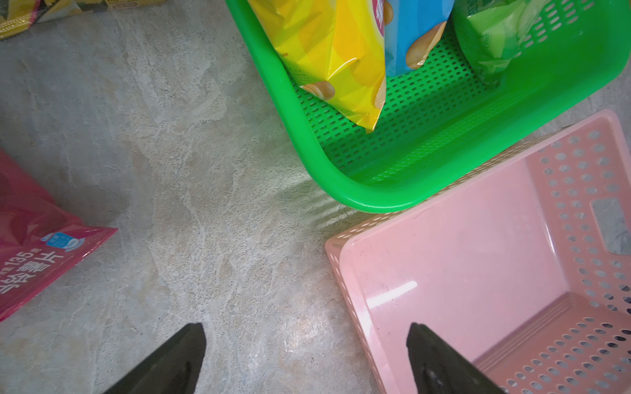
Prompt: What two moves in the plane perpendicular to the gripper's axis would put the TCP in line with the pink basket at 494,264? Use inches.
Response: The gripper should go 9.4 inches to the right and 4.1 inches down.

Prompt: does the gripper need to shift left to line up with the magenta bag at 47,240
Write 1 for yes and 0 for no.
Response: 1

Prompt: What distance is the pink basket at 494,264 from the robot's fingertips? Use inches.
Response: About 12.0 inches straight-line.

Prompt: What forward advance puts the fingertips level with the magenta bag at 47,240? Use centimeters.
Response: 5.5 centimeters ahead.

